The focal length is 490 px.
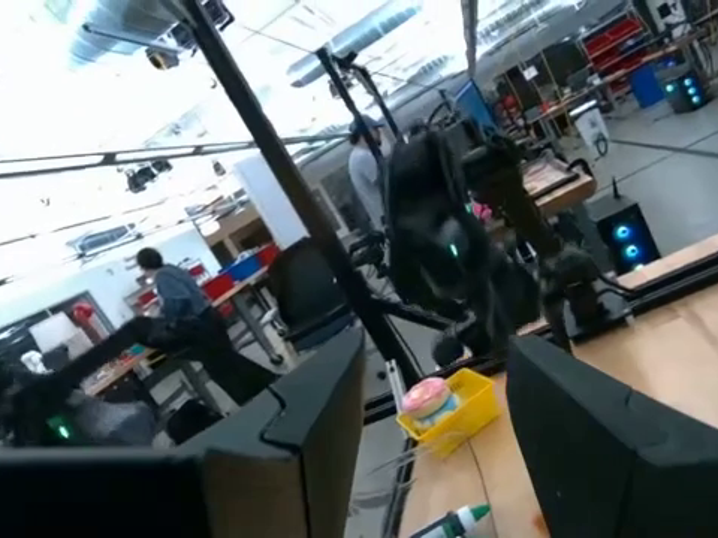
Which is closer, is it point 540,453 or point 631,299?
point 540,453

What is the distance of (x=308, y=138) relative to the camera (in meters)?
5.20

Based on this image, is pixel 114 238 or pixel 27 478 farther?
pixel 114 238

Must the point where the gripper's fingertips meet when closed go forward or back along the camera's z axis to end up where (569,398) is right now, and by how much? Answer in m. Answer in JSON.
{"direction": "back", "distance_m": 0.037}

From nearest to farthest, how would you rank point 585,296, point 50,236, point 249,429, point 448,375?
point 249,429
point 585,296
point 448,375
point 50,236

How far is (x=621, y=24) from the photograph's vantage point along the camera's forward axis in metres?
5.32

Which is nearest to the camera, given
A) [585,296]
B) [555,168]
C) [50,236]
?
[585,296]

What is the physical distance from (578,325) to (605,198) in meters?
2.34

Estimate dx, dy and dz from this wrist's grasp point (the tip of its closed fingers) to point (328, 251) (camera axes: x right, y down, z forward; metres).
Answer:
(-0.073, -0.050, 0.795)

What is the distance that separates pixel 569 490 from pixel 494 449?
0.68 meters

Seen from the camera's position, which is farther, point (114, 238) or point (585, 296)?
point (114, 238)

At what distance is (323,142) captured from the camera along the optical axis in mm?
5218

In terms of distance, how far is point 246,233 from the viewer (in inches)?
223.82

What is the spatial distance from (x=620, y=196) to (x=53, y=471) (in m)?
3.10

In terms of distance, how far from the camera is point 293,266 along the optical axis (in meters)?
3.66

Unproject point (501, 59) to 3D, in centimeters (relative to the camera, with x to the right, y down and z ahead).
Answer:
(163.8, -240.7, 542.2)

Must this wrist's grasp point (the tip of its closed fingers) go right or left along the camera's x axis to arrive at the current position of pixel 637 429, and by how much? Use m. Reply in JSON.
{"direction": "right", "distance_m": 0.017}

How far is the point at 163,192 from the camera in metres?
5.44

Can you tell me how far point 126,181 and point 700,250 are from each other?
548.9 cm

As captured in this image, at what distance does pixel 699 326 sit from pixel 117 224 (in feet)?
18.06

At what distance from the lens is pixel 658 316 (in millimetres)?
762

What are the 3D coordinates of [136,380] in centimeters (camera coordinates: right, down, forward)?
(-190.8, 96.1, 433.5)

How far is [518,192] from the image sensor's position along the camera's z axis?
687 millimetres

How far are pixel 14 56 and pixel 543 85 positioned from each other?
4.98 meters

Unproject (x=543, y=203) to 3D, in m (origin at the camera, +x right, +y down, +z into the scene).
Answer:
(0.798, -0.281, 2.042)

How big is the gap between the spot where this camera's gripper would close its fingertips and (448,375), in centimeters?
89.8

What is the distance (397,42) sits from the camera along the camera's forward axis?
5.28 meters
